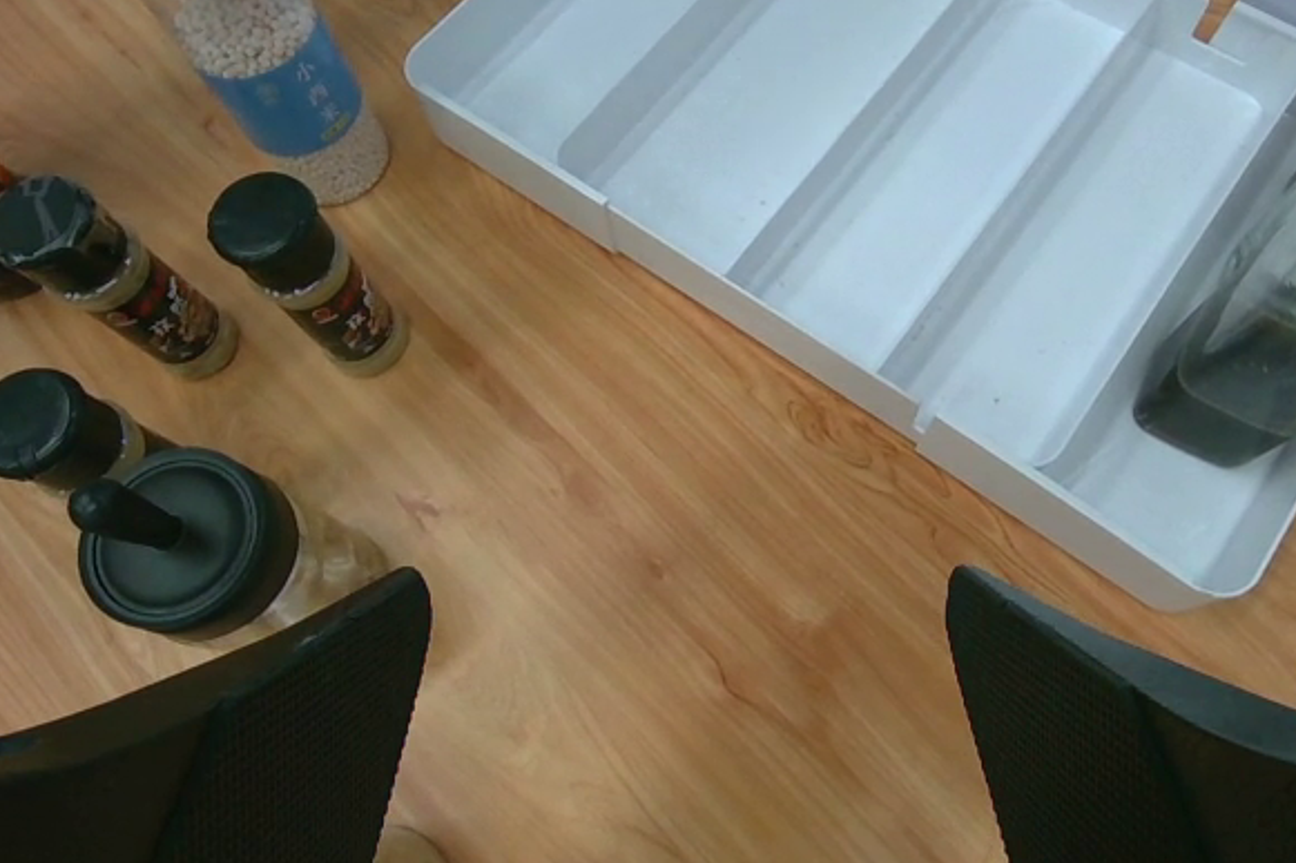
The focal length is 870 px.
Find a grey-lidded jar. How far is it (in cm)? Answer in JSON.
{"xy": [237, 5], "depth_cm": 33.4}
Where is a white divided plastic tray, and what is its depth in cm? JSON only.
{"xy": [955, 172], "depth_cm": 43.0}
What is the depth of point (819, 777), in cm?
35.0
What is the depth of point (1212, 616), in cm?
36.3
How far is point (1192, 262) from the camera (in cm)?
40.1
